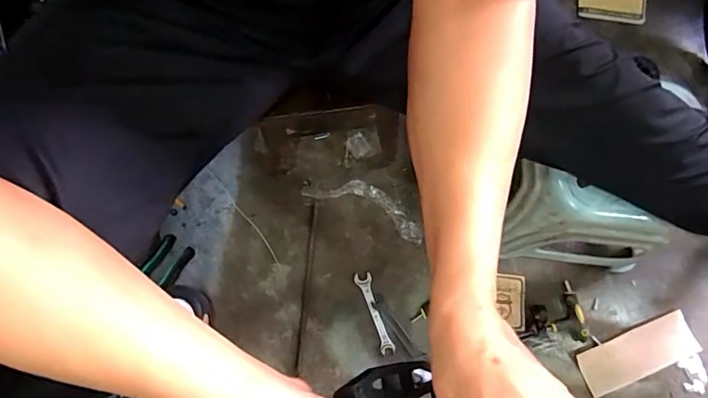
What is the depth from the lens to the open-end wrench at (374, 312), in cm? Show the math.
Edge pixels: (357, 272), (385, 356)
Real size parallel to the image plane ≈ 15.0 cm
Size in the image = √((385 - 357)² + (356 - 272)²) = 89 px
Focal length ≈ 450 px
Depth = focal length · real size / size in the image = 450 · 15.0 / 89 = 75.8 cm
